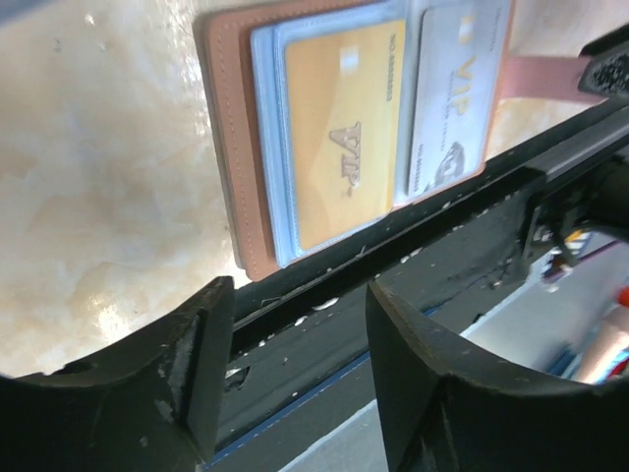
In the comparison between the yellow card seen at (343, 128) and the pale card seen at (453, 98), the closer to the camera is the yellow card.
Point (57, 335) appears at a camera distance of 14.6 cm.
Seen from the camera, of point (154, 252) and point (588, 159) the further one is point (588, 159).
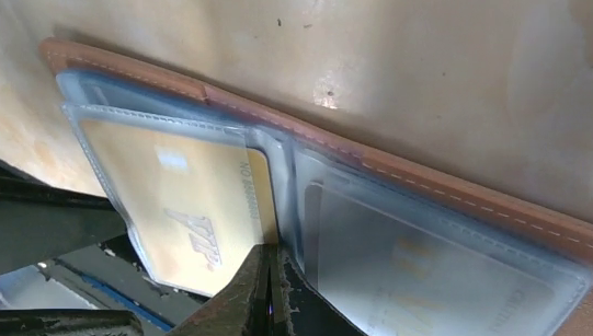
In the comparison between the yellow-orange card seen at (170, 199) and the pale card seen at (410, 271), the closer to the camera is the pale card.
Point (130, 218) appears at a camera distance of 16.0 cm.
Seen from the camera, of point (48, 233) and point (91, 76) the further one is point (48, 233).
